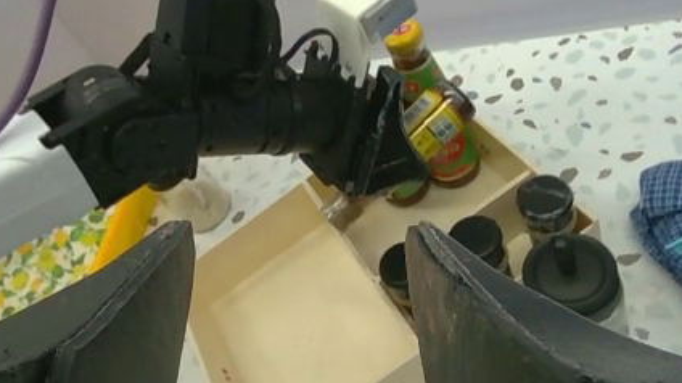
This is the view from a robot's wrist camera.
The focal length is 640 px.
the black-lidded jar at <544, 200> side relative to gripper (left/right) = right
remaining stroke from fingertips to the black-lidded jar at <544, 200> (mm) = 196
